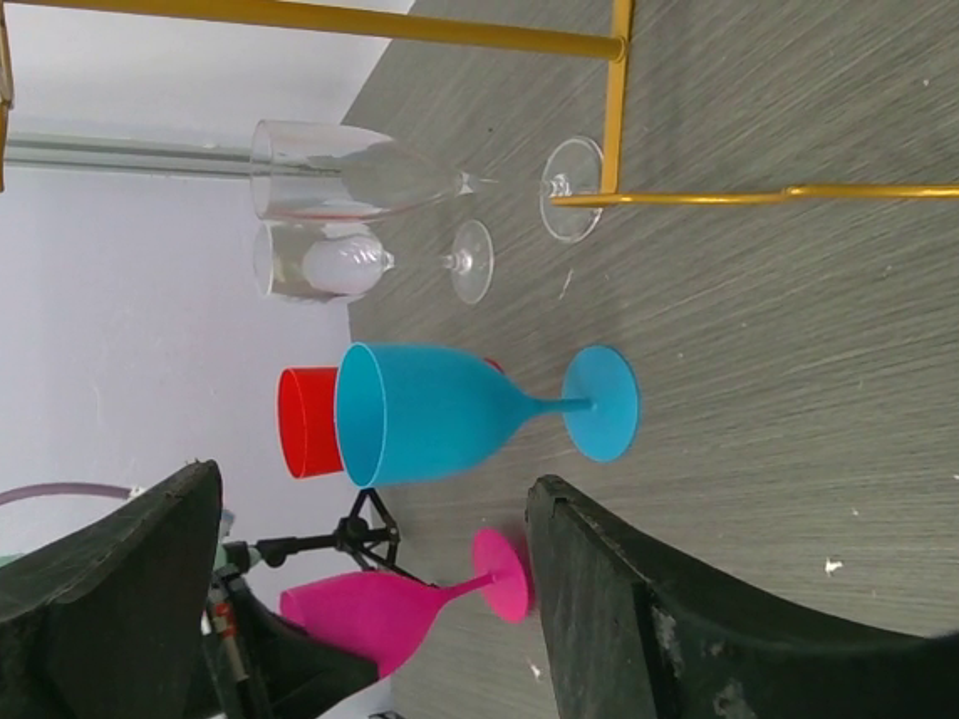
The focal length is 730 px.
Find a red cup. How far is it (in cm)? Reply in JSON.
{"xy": [304, 384], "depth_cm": 51.5}
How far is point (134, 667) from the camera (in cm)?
9.9
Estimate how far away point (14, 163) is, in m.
0.84
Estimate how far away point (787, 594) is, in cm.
34.7
